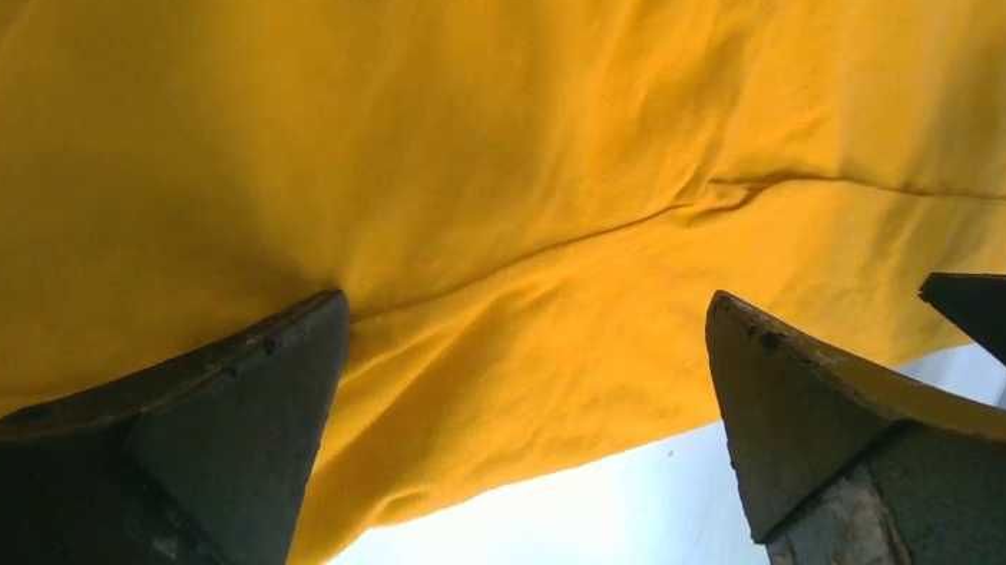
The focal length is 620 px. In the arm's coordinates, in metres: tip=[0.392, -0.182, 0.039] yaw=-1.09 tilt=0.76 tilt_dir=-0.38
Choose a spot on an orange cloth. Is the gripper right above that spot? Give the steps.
Orange cloth: at (486, 92)
Going straight down, the gripper lands at: (460, 264)
Offset right in the image: about 0.008 m
Offset up in the image: about 0.046 m
Image right, in the arm's axes = (cos(yaw), sin(yaw)) = (cos(-1.09), sin(-1.09)) = (0.462, -0.887)
Image up, in the arm's axes = (-sin(yaw), cos(yaw)) = (0.887, 0.462)
Move = offset right * image right + offset up * image up = 0.008 * (0.462, -0.887) + 0.046 * (0.887, 0.462) = (0.044, 0.014) m
New position = tip + move = (0.392, -0.182) + (0.044, 0.014) = (0.436, -0.168) m
Distance to move = sqrt(0.044^2 + 0.014^2) = 0.046 m
Lined up (within 0.02 m)? 0.046 >= 0.02, so no
